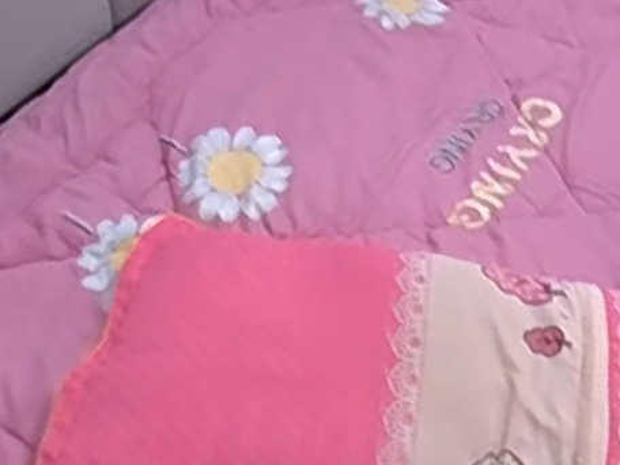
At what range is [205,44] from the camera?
1353 mm

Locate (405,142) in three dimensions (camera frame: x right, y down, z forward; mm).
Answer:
(118, -110, 1217)

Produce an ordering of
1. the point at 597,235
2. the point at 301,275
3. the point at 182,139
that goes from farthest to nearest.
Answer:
the point at 182,139, the point at 597,235, the point at 301,275

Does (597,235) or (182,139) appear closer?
(597,235)

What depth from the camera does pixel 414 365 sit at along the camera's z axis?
882 millimetres

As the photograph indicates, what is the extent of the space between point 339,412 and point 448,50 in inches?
25.47

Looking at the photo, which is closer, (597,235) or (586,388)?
(586,388)

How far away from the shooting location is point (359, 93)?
1.270m

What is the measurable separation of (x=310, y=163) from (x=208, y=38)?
284 mm

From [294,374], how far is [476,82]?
569mm

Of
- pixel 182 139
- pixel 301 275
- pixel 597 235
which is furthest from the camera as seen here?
pixel 182 139

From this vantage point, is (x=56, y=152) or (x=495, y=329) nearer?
(x=495, y=329)

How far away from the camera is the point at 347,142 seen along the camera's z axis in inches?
47.56

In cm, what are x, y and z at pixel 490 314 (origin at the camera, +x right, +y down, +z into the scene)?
(16.9, 7.7, 92.3)

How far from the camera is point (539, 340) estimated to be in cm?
91.0

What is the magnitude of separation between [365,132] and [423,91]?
0.115m

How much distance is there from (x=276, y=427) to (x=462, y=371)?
6.78 inches

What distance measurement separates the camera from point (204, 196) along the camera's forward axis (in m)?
1.151

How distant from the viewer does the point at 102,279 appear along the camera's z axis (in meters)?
1.077

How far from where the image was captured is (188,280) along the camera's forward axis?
0.970m

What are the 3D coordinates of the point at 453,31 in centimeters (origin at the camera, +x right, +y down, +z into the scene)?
(19.8, -27.5, 136.9)

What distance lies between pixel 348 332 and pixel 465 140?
41.4 cm

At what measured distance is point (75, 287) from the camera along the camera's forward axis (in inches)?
42.23
